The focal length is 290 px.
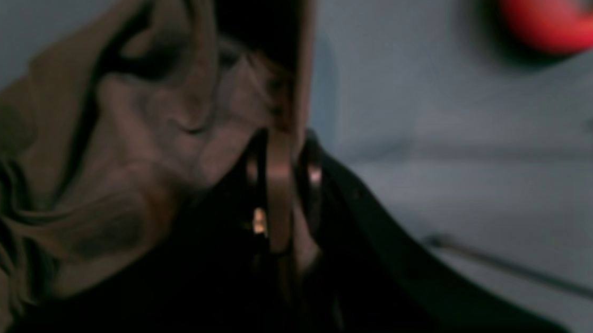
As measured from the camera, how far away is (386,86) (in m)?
0.12

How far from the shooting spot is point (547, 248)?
122 millimetres

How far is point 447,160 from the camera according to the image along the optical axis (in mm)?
122

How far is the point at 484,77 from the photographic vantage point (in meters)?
0.11

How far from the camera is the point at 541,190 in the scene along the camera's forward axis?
0.385 feet

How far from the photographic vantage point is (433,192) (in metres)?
0.13

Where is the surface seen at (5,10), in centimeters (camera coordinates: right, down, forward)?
(-15.8, -8.5, 15.1)

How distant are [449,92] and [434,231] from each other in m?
0.06

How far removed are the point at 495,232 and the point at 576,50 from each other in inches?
2.90

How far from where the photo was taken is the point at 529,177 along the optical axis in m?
0.12

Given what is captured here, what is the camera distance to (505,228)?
0.12 meters

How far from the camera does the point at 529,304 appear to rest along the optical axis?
13.0 centimetres

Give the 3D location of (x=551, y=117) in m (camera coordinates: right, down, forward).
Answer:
(0.096, -0.018, 0.110)

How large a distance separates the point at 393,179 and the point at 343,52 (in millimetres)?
58

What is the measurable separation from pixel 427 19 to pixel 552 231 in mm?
100

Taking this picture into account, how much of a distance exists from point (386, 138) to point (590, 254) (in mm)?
96

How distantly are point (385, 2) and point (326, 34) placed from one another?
2.4cm

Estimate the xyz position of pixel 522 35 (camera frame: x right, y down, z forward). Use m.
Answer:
(0.080, -0.046, 0.102)
